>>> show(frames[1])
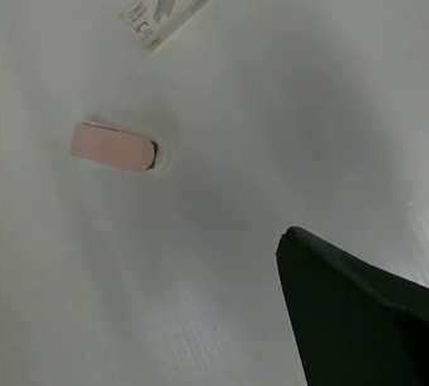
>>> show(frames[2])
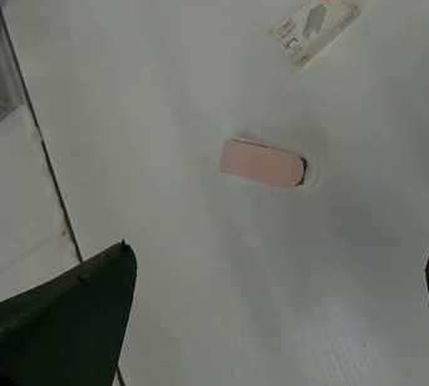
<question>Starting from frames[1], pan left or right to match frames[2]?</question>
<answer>Left</answer>
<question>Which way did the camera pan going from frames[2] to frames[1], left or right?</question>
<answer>Right</answer>
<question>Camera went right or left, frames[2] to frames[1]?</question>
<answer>Right</answer>
